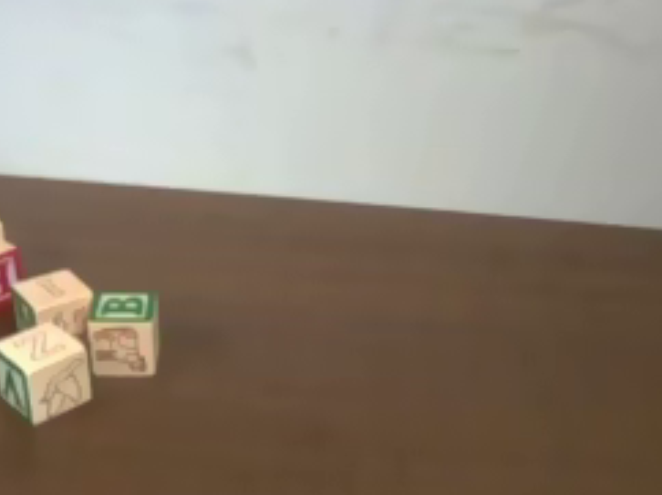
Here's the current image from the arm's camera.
What's the minimum gripper opening that fits around the pale block at (36, 354)?
Options: 1.0 inches | 1.6 inches | 0.6 inches | 2.5 inches
=> 1.6 inches
If I'm looking through this camera, how far away is the pale block at (36, 354)?
Options: 28.4 inches | 53.1 inches | 15.2 inches
=> 15.2 inches
